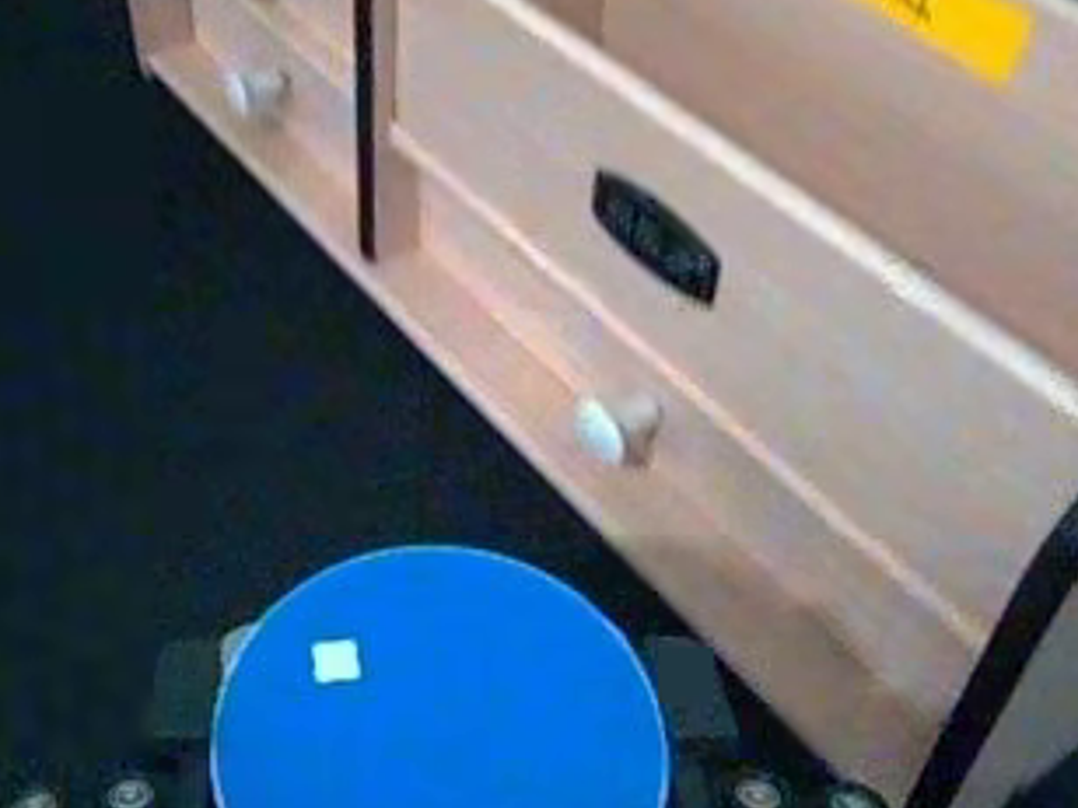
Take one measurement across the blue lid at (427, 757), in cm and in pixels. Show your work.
Physical size: about 4.5 cm
Opposite edges: (215, 757), (666, 757)
Size in pixels = 666 - 215 = 451 px
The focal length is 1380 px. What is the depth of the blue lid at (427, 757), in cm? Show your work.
Distance from the camera = focal length * physical size / size in pixels = 1380 * 4.5 / 451 = 13.8 cm
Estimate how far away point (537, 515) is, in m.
0.275
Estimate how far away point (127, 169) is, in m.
0.361
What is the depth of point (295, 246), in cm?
33.8
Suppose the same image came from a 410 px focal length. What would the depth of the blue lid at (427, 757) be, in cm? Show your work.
Distance from the camera = focal length * physical size / size in pixels = 410 * 4.5 / 451 = 4.1 cm
